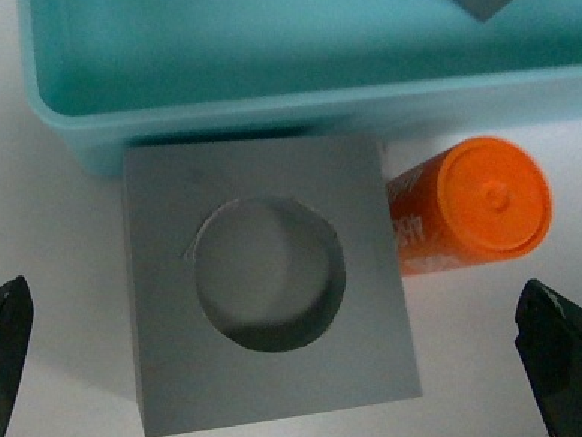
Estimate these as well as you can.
- left/right distance from the fingertips to the orange cylinder at column 472, row 207
- right by 8.4cm
- How far ahead along the tool axis is the orange cylinder at column 472, row 207 from the TCP?
- 9.5cm
